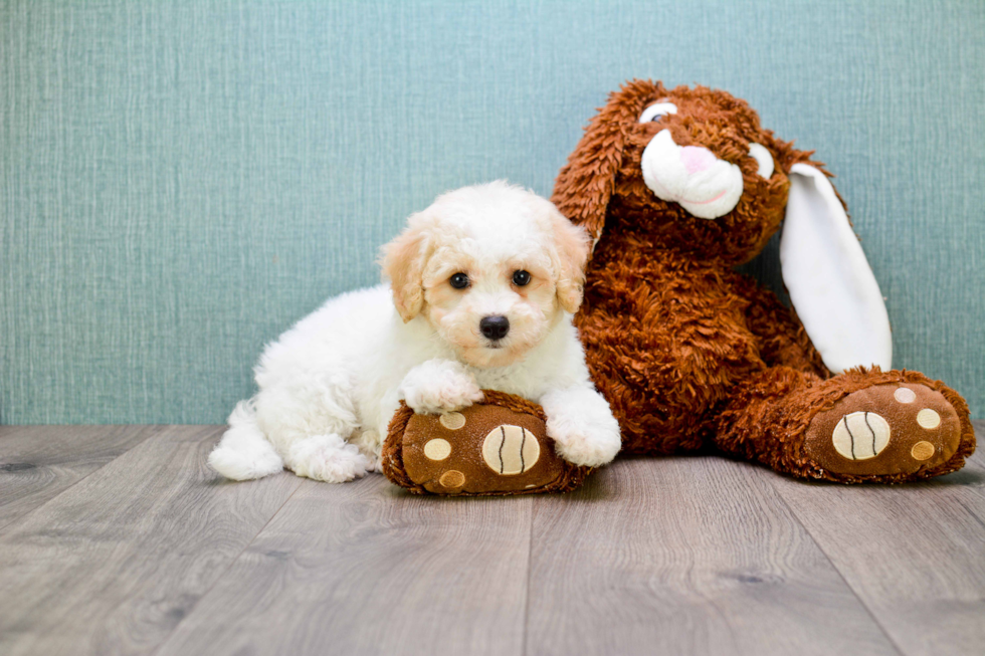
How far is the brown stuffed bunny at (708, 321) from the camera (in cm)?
77.0
